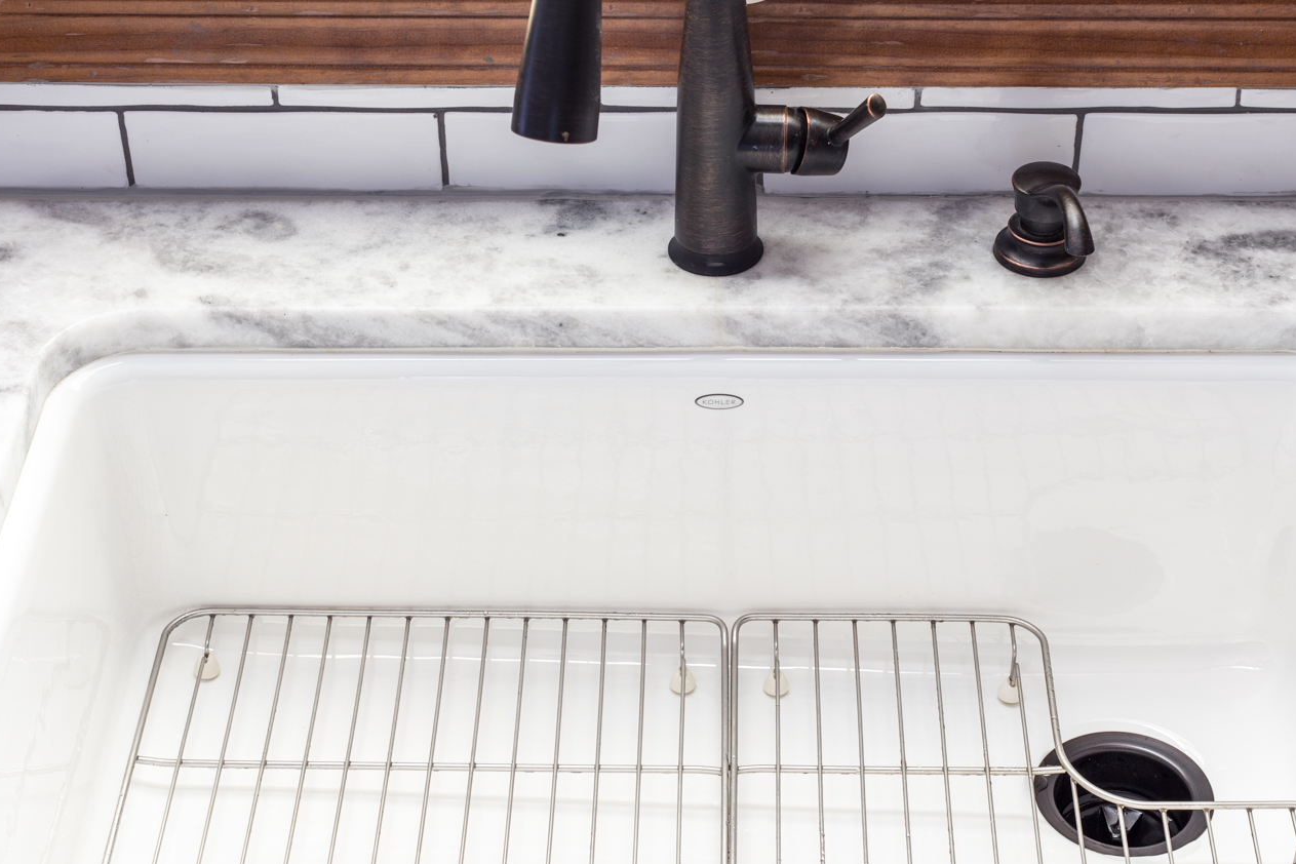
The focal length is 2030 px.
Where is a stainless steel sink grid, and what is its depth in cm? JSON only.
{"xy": [655, 794], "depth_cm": 125.2}
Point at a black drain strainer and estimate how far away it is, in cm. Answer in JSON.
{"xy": [1126, 782], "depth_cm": 127.5}
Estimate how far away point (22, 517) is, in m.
1.133
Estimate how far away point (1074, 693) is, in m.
1.318
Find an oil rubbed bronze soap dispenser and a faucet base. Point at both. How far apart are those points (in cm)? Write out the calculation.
Oil rubbed bronze soap dispenser: pixel (1045, 224), depth ~ 123.5 cm
Faucet base: pixel (715, 259), depth ~ 124.8 cm
Difference across the image ~ 20.2 cm
Depth difference = 124.8 - 123.5 = 1.3 cm
Distance = sqrt(difference across the image**2 + depth difference**2) = sqrt(20.2**2 + 1.3**2) = 20.2 cm
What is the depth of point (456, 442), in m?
1.267
